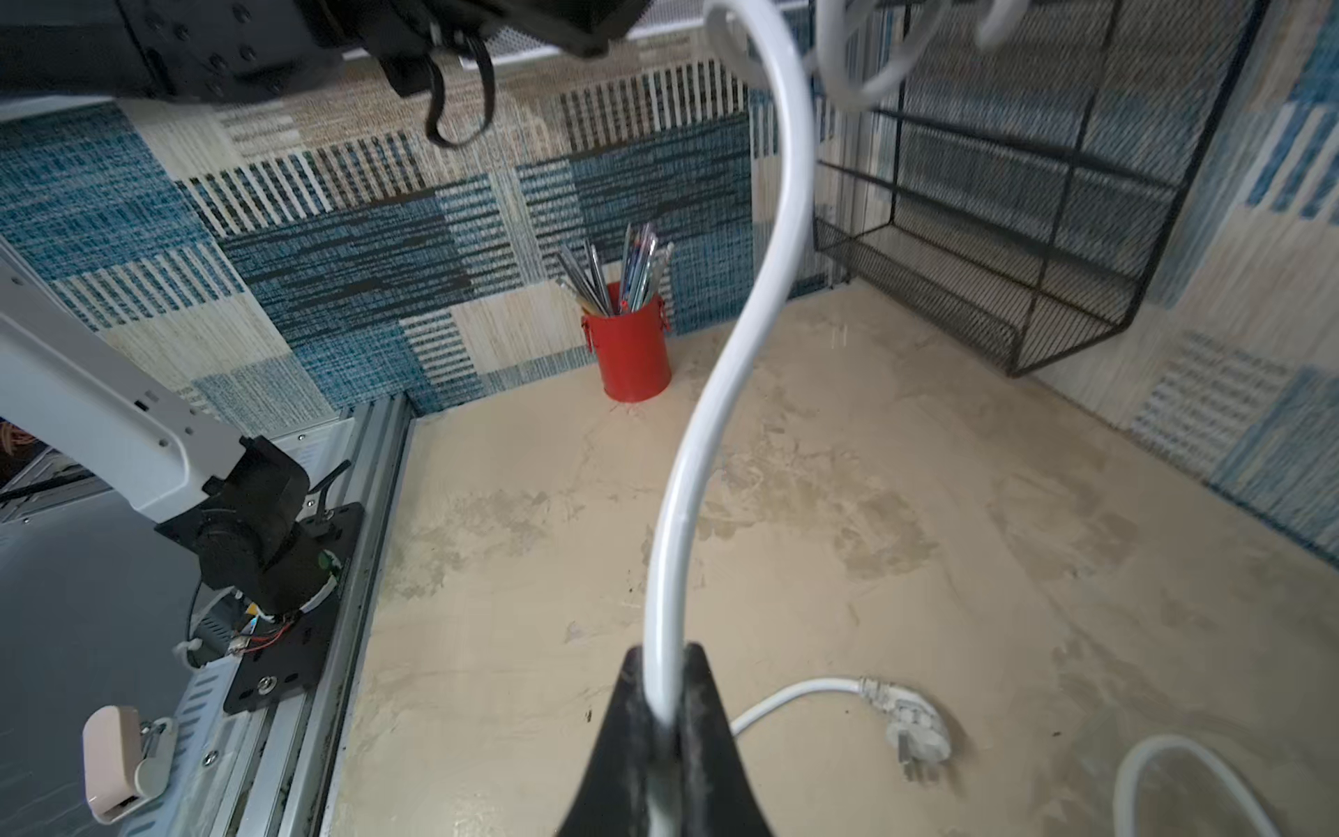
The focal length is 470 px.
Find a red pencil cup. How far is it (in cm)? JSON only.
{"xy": [625, 338], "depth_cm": 55.3}
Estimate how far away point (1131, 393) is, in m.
0.444
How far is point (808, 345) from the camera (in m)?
0.636
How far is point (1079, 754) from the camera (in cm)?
27.8
